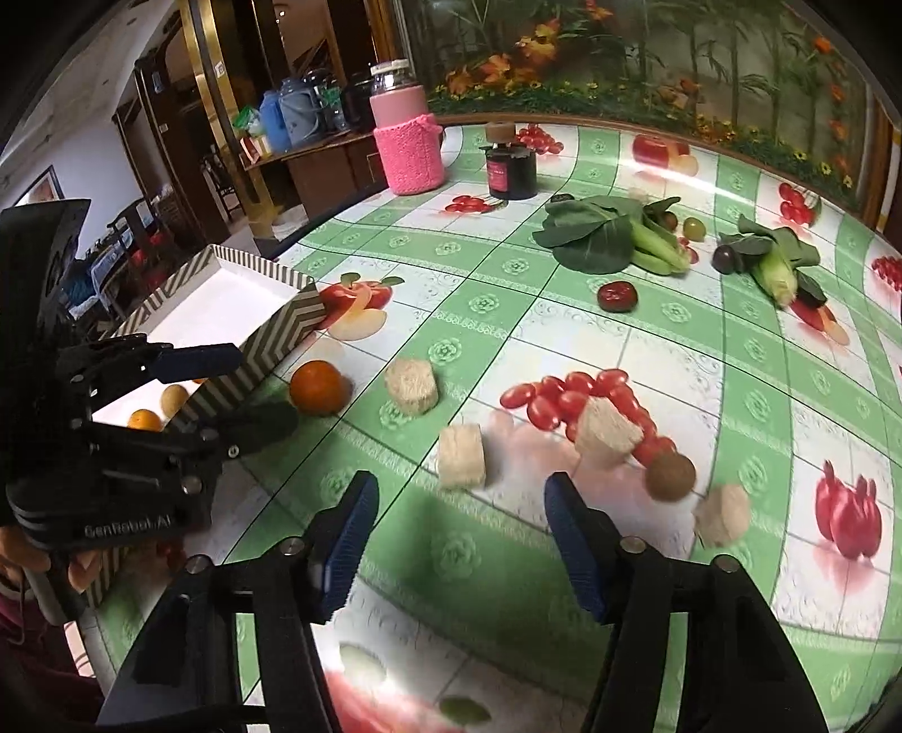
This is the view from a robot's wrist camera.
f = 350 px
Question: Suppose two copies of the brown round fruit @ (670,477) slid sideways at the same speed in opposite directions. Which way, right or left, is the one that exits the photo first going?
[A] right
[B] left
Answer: A

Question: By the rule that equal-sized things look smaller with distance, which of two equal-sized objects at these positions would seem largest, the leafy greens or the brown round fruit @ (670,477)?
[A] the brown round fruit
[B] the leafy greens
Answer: A

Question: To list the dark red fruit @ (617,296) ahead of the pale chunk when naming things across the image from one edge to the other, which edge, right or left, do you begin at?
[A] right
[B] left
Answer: A

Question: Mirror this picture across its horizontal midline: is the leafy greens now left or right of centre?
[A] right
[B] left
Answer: A

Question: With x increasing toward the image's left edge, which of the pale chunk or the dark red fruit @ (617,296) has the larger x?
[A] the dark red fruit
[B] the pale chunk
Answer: B

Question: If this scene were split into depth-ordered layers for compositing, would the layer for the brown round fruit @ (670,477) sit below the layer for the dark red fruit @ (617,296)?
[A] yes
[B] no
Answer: B

